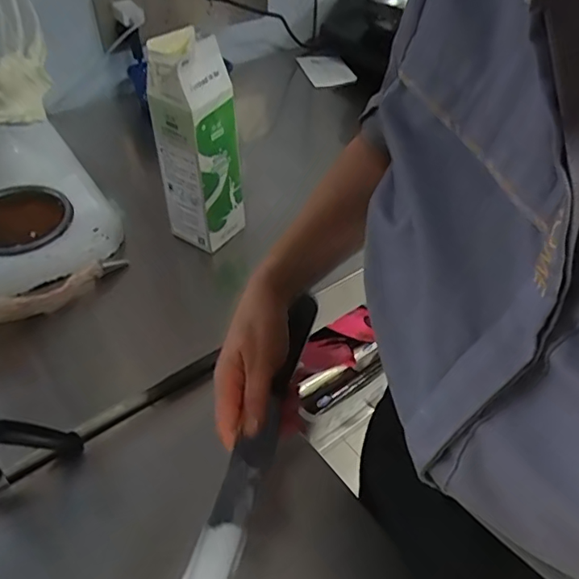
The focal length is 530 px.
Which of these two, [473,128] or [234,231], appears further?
[234,231]

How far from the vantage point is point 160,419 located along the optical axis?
1.847 ft

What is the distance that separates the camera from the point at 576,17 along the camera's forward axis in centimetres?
16.3

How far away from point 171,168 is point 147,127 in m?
0.40

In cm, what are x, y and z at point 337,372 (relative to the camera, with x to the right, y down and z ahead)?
(10.7, 18.4, 119.4)

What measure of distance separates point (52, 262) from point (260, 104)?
674mm

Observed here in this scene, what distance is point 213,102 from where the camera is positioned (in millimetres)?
573

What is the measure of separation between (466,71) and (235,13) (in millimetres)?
911

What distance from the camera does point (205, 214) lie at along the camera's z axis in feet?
2.13

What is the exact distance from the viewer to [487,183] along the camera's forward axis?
23.8 centimetres

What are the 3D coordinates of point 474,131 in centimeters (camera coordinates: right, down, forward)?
(8.2, -7.0, 23.8)

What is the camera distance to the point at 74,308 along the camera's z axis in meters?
0.64

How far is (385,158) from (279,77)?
85.0cm

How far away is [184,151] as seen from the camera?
1.923ft

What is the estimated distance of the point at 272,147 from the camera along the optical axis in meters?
1.17

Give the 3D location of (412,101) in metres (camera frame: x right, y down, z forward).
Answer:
(0.062, -0.095, 0.270)

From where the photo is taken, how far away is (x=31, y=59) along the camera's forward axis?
49.8cm

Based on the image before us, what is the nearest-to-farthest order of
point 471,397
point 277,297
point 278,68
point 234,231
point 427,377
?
1. point 471,397
2. point 427,377
3. point 277,297
4. point 234,231
5. point 278,68

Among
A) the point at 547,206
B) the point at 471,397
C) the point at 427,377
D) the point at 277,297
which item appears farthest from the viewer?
the point at 277,297

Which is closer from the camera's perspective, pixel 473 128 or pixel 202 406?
pixel 473 128

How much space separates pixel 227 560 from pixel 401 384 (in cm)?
16.8

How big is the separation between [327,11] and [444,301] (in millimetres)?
1080
